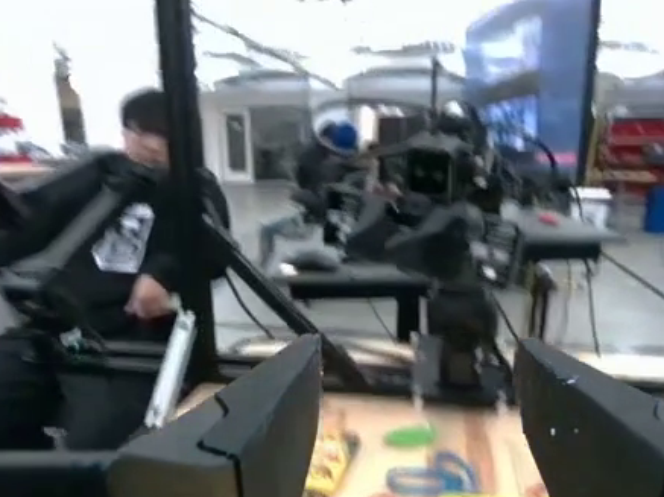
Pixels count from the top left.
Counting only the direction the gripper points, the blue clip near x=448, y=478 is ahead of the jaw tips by 31 cm.
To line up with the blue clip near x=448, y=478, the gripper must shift right.
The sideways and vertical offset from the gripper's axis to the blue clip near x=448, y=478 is 7 cm to the right and 32 cm down.
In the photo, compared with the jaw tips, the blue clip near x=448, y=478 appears lower.
